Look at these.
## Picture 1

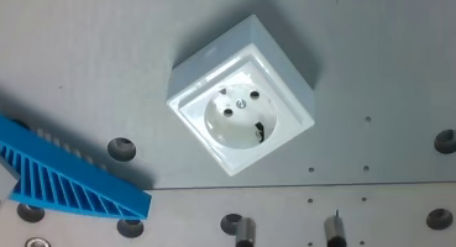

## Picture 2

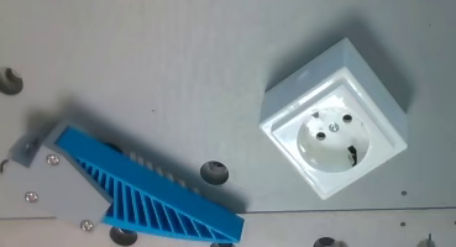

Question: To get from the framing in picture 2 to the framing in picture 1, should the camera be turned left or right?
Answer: right

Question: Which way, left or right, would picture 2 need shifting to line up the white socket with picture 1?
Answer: left

